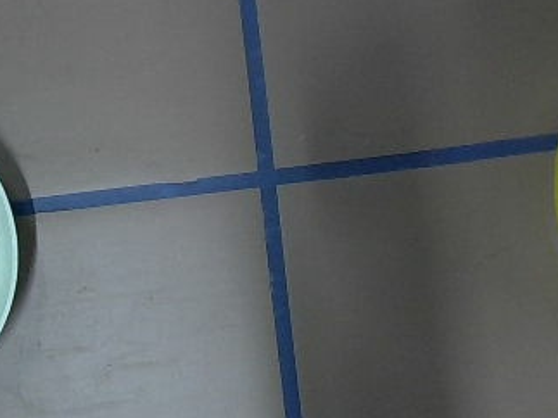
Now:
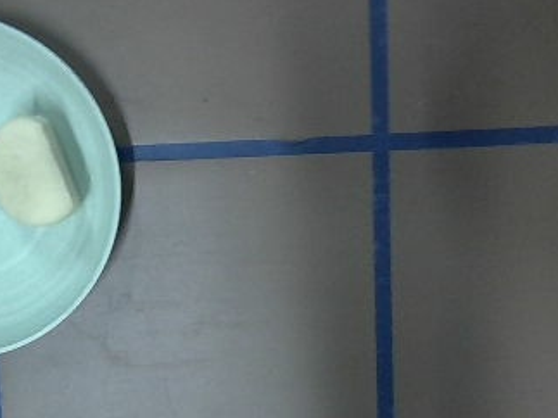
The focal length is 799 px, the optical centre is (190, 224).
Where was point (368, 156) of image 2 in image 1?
[257, 192]
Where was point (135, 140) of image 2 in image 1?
[34, 193]
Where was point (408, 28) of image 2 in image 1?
[282, 69]
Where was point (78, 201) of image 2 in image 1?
out of view
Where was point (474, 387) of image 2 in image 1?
[380, 409]
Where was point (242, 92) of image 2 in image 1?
[131, 140]
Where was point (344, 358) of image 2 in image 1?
[252, 390]
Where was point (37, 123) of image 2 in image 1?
out of view
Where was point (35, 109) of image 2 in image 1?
out of view
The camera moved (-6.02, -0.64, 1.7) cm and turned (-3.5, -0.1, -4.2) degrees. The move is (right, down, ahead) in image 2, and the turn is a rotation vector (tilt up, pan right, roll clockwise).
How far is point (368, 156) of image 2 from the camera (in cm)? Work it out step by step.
Match in image 1: (257, 192)
Lens distortion: small
Corrected for the turn = (257, 192) rotated by (3.5, 0.1, 4.2) degrees = (263, 148)
Parallax in x = 263 - 368 = -105 px
Pixels from centre = 263 - 190 = 73 px
Depth = (focal length · move right - pixels from centre · move ahead) / parallax = (799 · (-6.02) - 73 · 1.7) / (-105) = (-4809.98 - 124.1) / (-105) = -4934.08 / (-105) = 47.0 cm
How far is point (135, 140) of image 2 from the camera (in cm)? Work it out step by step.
Match in image 1: (34, 193)
Lens distortion: small
Corrected for the turn = (34, 193) rotated by (3.5, 0.1, 4.2) degrees = (39, 133)
Parallax in x = 39 - 135 = -96 px
Pixels from centre = 39 - 190 = -151 px
Depth = (focal length · move right - pixels from centre · move ahead) / parallax = (799 · (-6.02) - (-151) · 1.7) / (-96) = (-4809.98 - (-256.7)) / (-96) = -4553.28 / (-96) = 47.4 cm
